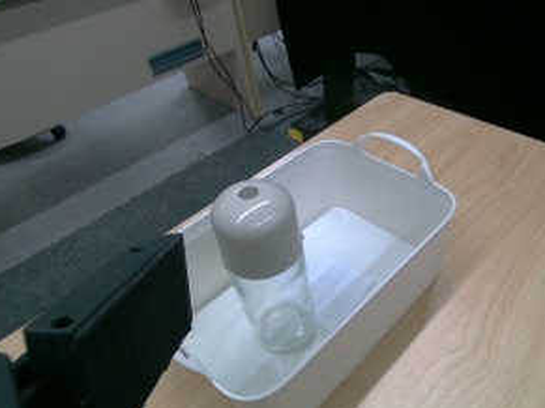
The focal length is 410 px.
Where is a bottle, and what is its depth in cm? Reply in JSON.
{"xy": [253, 214], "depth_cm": 26.7}
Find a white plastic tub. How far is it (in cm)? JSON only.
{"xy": [375, 210], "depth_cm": 46.0}
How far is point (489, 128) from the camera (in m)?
0.60
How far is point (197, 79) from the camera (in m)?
2.02
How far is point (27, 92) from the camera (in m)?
1.20
